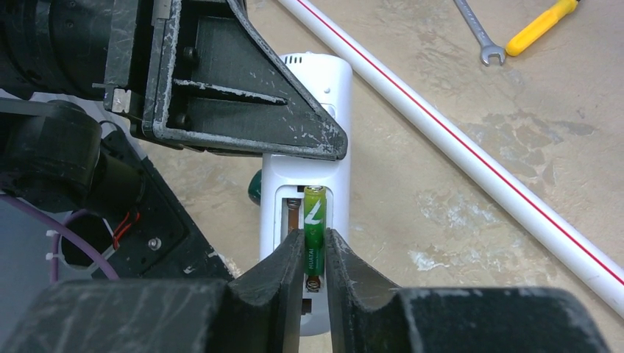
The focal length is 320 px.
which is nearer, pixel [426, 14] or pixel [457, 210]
pixel [457, 210]
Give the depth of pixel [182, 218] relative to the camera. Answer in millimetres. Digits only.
356
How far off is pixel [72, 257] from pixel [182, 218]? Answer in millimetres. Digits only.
146
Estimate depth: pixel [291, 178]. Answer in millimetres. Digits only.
154
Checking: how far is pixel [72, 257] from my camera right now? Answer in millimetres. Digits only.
370
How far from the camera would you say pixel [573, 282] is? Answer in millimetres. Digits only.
248
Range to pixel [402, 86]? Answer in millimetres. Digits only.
320
